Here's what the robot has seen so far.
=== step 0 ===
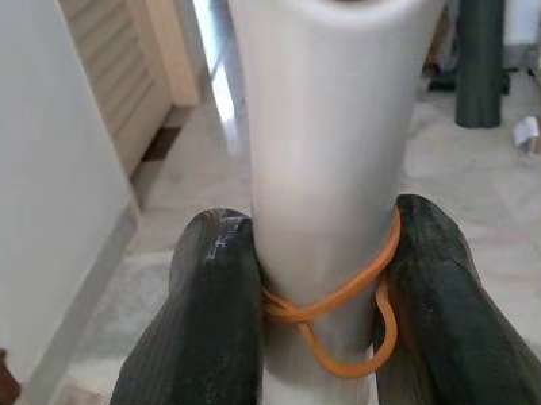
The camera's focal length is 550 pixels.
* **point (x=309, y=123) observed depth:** 2.5 in
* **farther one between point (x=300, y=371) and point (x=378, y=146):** point (x=300, y=371)
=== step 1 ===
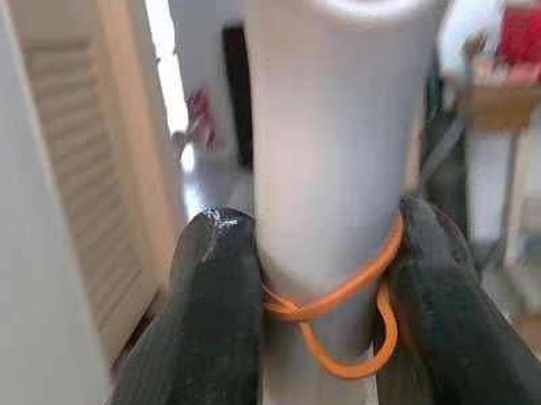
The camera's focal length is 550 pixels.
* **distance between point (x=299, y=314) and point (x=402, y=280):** 0.6 in
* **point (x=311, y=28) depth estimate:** 2.4 in
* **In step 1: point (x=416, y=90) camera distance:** 2.6 in
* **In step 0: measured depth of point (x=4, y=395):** 37.2 in
